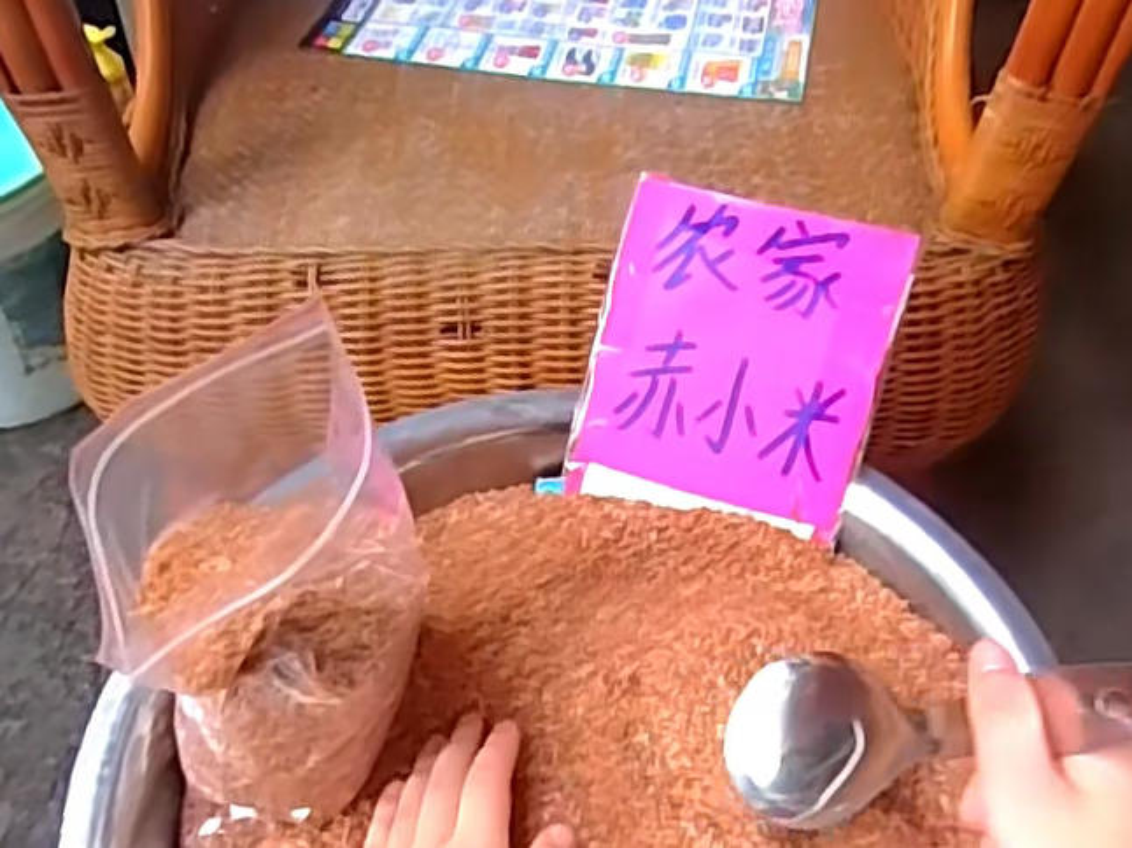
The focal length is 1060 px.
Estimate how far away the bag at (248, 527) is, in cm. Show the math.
Endpoints: (311, 296), (311, 818)
Physical size ≈ 20.9 cm
Apparent size = 818 - 296 = 522 px
Distance from the camera = focal length * physical size / apparent size = 1060 * 20.9 / 522 = 42.4 cm
